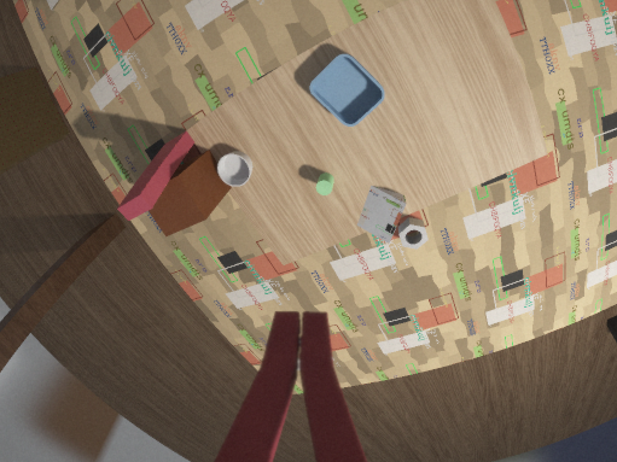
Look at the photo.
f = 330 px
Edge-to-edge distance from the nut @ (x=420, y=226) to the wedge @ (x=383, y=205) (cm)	1
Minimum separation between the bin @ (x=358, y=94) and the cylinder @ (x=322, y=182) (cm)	8
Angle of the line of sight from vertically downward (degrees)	34
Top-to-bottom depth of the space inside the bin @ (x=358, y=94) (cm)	2
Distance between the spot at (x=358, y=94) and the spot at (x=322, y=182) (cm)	12
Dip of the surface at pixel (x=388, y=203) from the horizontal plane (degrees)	27
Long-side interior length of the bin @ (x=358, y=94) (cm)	7
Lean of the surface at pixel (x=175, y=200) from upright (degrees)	90
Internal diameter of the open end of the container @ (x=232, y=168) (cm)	5
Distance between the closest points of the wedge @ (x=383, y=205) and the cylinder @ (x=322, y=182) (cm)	5
